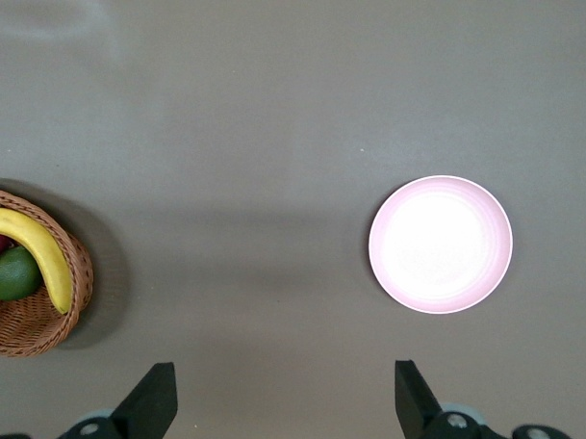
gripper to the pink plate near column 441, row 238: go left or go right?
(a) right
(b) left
a
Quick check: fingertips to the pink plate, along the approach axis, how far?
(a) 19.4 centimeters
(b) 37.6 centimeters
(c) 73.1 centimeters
b
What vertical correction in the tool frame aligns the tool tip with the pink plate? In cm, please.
up: 0.8 centimeters
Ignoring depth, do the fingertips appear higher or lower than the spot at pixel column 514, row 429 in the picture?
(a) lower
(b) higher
b
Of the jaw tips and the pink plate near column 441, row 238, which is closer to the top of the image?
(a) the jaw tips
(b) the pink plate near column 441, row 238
b
